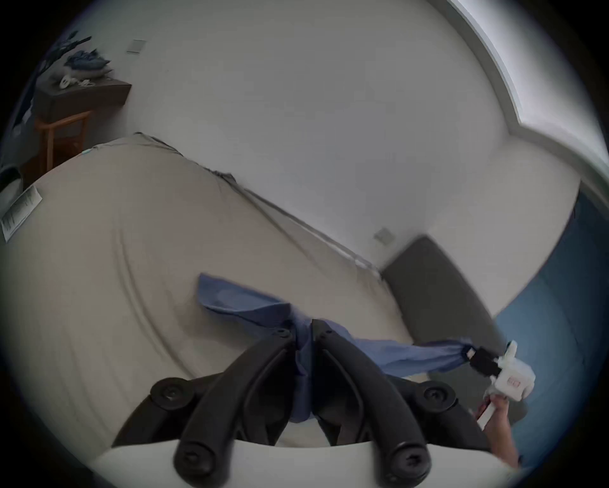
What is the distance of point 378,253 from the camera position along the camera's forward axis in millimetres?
1321

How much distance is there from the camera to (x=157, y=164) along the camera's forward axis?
57.6 centimetres

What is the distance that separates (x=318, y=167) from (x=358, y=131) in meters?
0.295

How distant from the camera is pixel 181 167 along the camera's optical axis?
687mm

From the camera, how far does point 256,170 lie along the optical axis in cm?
89.6

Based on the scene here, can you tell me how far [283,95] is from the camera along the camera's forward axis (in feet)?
2.184

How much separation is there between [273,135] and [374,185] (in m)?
0.628

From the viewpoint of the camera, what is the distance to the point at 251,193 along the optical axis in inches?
38.32

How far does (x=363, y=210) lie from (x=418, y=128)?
2.040 ft

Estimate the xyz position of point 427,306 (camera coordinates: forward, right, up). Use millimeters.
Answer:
(922, 772, -389)

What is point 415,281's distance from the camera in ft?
3.558

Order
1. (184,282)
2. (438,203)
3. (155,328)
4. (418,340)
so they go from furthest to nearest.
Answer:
(438,203)
(418,340)
(184,282)
(155,328)

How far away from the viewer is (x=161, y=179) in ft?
1.780

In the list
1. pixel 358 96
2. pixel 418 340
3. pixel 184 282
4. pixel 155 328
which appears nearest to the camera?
pixel 155 328

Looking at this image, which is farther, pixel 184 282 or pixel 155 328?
pixel 184 282

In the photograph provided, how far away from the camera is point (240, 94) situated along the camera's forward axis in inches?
25.22

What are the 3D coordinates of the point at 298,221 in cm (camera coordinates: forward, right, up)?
(108.2, -3.6, 14.2)

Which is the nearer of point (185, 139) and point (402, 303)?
point (185, 139)

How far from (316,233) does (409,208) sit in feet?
2.179

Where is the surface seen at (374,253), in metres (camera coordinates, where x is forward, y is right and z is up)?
(1.323, 0.533, -0.068)

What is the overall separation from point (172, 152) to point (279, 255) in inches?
31.56

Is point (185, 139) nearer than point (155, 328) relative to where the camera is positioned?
No

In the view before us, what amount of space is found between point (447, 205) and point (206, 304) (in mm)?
1528
